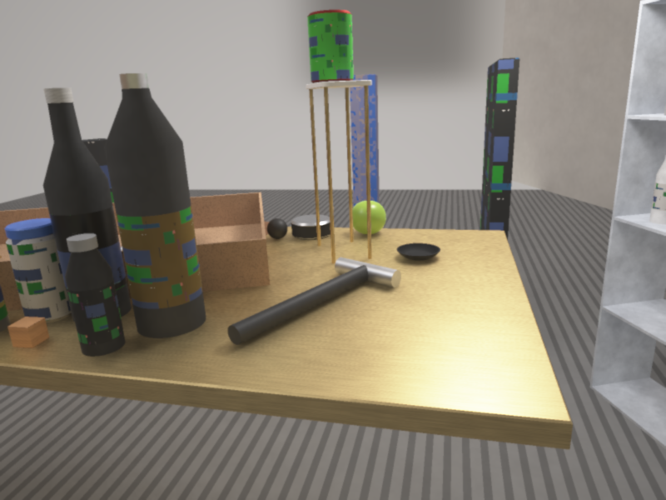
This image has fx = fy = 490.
Depth of the bowl at x=418, y=251 from the viewer? (in centimetres)

88.1

I'd like the distance from the camera to the can at x=330, y=46. (in centimetres)

79.3

Tell me the distance from the camera to the bottle at x=93, y=297. (in centimetres)

55.0

What's the range from the camera to point x=40, y=212? (in centimetres)

105.0

What distance is the cube at x=28, y=332 from the camera at? (in centimetres)

58.9

